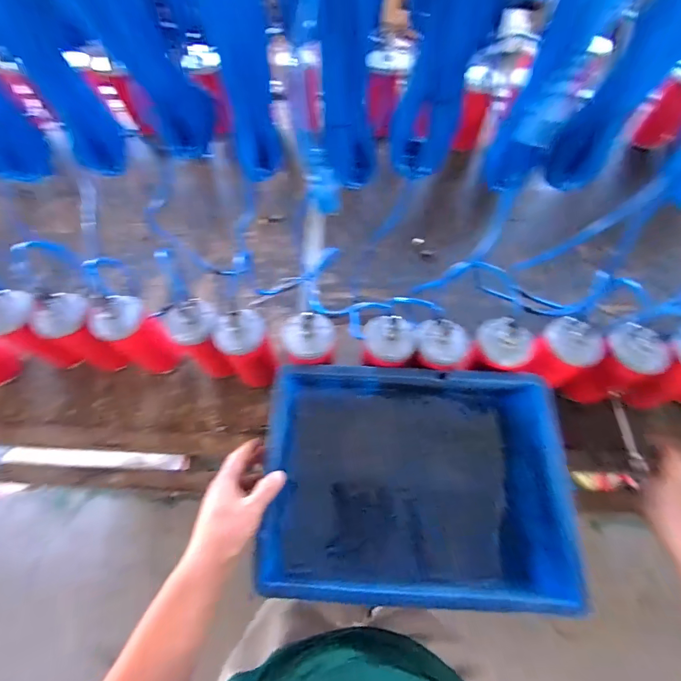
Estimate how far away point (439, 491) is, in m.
0.465
